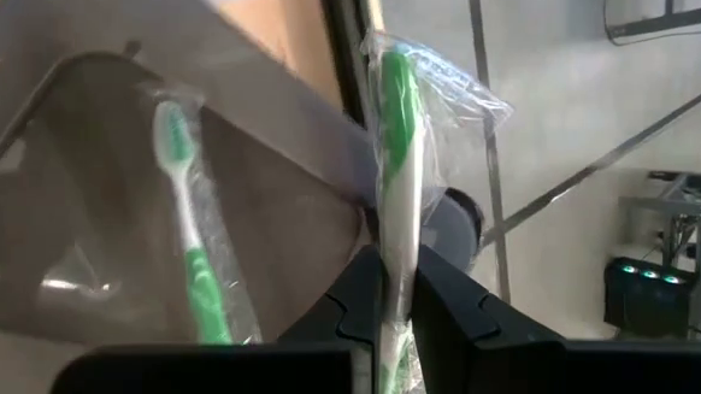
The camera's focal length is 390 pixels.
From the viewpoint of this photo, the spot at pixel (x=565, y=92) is 209.2 cm away.
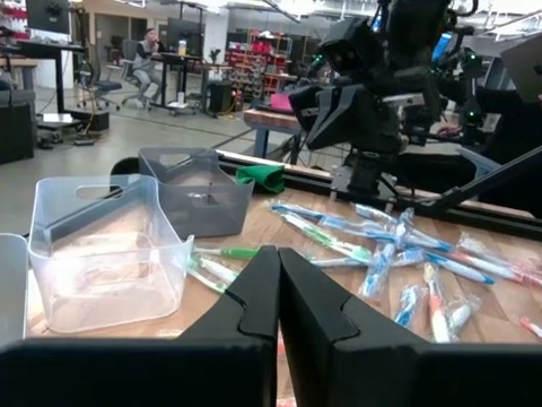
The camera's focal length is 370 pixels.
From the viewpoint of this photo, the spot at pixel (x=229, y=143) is 455.1 cm away.
